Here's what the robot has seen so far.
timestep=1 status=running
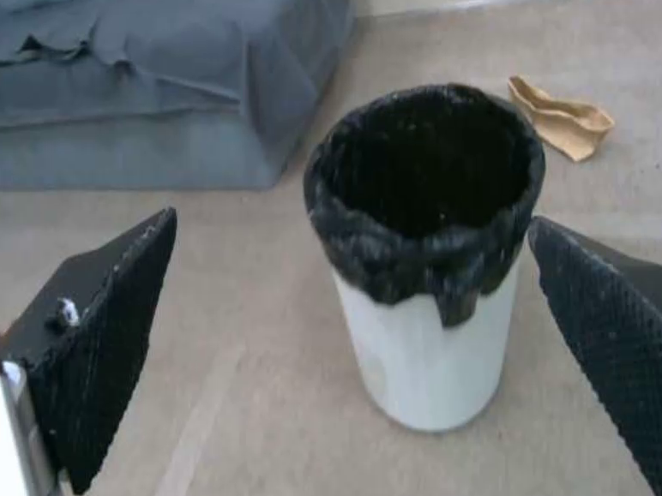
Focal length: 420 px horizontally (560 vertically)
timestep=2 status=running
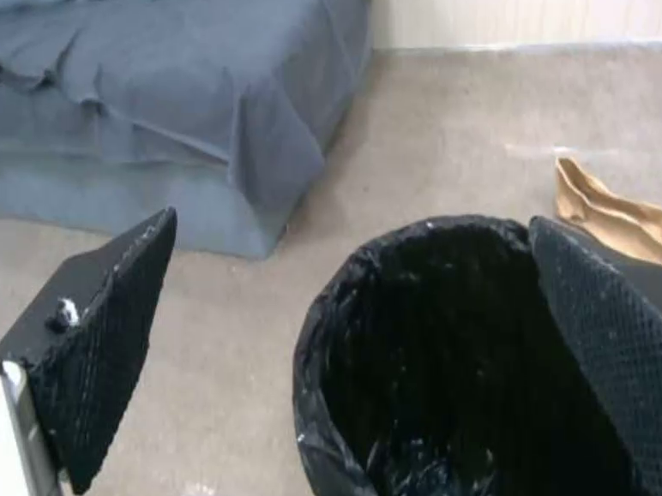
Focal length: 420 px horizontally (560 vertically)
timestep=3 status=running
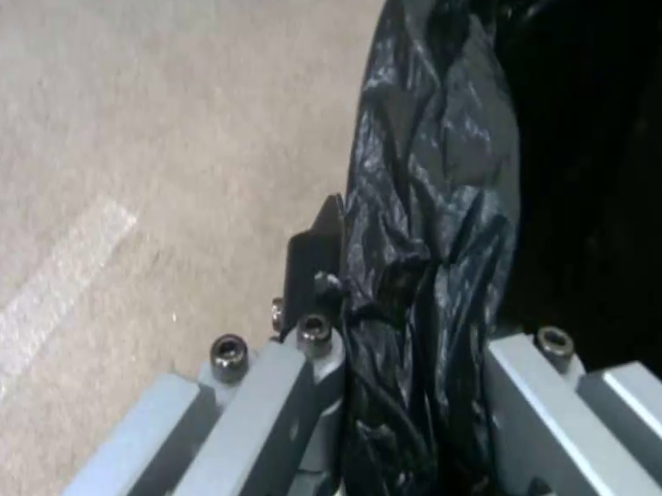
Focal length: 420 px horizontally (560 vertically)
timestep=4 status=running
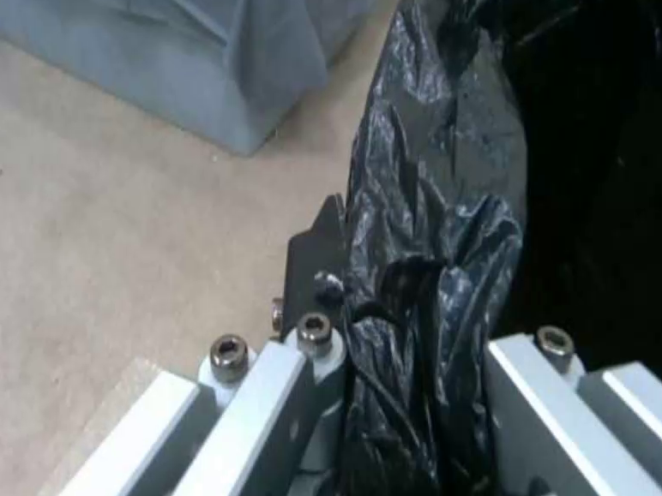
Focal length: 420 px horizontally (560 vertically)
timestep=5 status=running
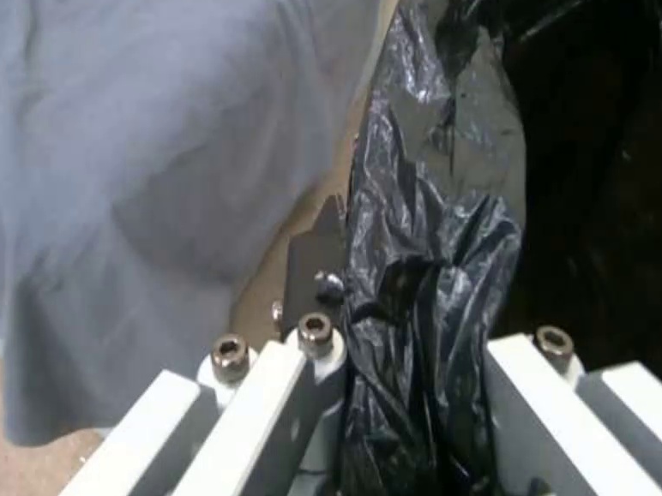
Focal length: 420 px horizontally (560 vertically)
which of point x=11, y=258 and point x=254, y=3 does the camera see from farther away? Point x=254, y=3.
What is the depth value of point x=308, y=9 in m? 0.468 meters.
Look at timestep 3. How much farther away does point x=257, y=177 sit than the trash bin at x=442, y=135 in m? 0.284 meters.
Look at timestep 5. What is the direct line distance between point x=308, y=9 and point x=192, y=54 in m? 0.166 meters.
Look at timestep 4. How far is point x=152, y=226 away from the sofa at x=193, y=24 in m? 0.250 meters.
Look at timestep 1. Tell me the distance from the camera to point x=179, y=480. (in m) 0.572 meters.
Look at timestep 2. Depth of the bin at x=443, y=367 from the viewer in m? 0.456 meters.
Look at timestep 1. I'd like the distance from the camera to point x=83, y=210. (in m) 1.085 meters.
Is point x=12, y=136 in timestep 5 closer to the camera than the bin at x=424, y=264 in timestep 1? Yes.
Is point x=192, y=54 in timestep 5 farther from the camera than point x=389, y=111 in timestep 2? No.
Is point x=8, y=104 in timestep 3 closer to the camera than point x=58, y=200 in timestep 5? No.
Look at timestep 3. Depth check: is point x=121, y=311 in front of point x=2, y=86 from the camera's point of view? Yes.
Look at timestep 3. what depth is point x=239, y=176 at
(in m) 0.393 meters.
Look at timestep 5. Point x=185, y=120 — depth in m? 0.323 meters.
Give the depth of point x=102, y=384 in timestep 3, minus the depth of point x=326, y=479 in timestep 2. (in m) 0.049 meters.
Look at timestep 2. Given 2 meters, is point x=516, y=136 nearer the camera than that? Yes.
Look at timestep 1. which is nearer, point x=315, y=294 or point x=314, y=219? Point x=314, y=219.
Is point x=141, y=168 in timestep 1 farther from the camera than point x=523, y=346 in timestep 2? Yes.
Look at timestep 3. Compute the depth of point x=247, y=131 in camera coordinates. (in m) 0.413 meters.
